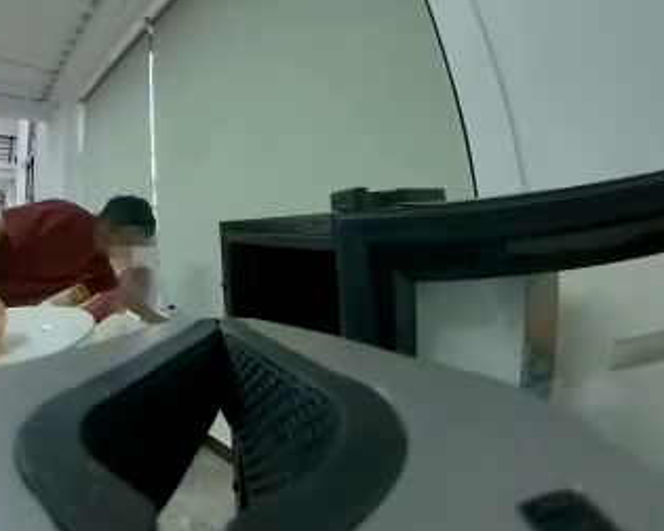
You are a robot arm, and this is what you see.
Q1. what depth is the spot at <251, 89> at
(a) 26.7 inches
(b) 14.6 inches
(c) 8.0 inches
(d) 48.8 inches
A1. d

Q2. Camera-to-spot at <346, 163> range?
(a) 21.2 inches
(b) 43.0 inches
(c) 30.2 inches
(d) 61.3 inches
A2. b

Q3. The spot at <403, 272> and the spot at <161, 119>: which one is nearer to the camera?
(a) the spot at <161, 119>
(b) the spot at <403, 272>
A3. b

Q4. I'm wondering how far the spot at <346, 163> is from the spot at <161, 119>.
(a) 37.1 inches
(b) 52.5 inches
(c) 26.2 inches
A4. b

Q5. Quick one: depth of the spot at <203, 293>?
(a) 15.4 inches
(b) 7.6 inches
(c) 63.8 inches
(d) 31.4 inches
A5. c

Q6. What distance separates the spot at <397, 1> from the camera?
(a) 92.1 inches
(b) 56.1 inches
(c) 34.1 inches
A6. c

